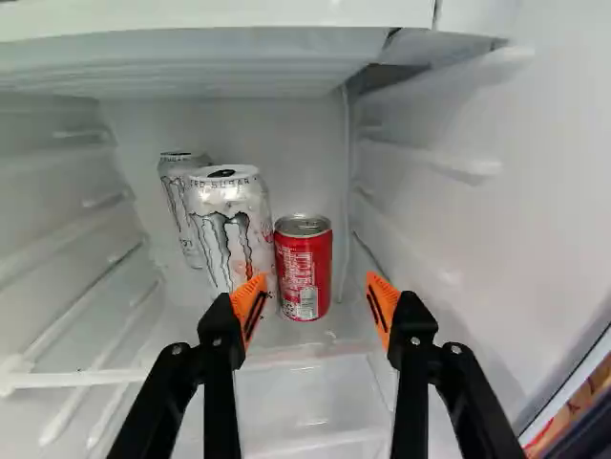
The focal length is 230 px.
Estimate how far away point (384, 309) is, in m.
0.148
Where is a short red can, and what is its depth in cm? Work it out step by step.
Location: (303, 268)
Endpoints: (276, 268), (331, 268)
Apparent size = 331 − 276 = 55 px
Real size ≈ 5.4 cm
Depth = focal length × real size / apparent size = 230 × 5.4 / 55 = 22.6 cm
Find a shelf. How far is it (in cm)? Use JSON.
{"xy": [192, 73], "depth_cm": 18.1}
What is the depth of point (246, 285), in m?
0.168
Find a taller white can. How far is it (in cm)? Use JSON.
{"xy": [229, 230], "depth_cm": 17.3}
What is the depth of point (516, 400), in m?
0.134
